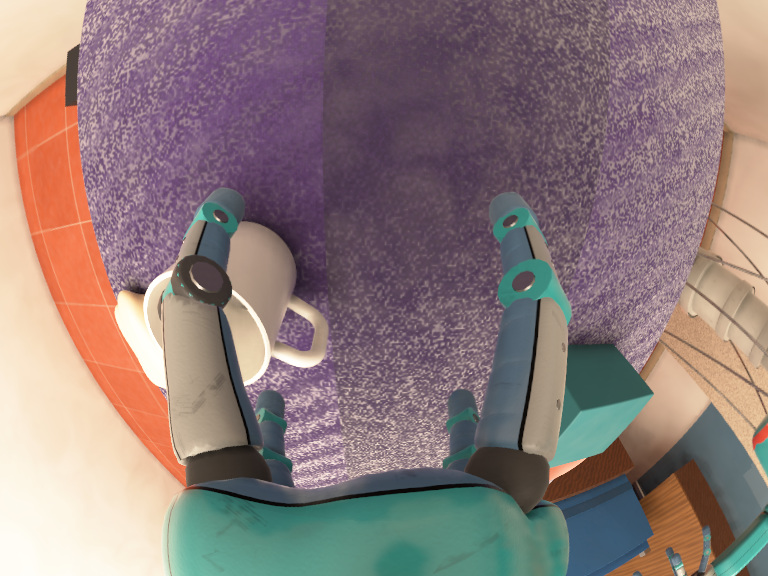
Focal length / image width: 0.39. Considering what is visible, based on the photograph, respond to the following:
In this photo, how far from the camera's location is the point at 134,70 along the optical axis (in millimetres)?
137

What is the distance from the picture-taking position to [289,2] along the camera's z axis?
0.440 feet

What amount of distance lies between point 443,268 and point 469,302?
4.5cm

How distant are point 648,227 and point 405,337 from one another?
0.302 meters

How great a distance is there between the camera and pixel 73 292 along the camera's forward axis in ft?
2.888

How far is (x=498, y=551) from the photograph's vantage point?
0.022 metres

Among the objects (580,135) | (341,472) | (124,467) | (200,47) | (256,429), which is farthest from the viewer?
(124,467)

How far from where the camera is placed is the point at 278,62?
0.159 meters

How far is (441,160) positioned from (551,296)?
0.569ft

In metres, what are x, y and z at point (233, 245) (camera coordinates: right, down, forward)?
(-0.096, -0.027, 0.171)

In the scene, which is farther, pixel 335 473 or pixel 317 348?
pixel 335 473

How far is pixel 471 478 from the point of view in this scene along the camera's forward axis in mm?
31

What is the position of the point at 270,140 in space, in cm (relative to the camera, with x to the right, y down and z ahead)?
(-8.3, -10.8, 18.8)

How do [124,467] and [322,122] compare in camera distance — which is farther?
[124,467]

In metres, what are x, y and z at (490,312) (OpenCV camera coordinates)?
(0.102, 0.024, 0.273)

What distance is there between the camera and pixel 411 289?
25.5 cm

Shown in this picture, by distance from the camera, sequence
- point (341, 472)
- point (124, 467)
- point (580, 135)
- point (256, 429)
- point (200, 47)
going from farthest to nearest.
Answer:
point (124, 467) → point (341, 472) → point (580, 135) → point (200, 47) → point (256, 429)

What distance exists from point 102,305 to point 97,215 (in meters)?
1.253

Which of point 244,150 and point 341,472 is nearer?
point 244,150

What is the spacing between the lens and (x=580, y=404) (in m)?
0.220

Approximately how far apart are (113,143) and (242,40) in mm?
151

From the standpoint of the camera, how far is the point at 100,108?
145 millimetres

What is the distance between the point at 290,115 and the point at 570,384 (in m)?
0.340
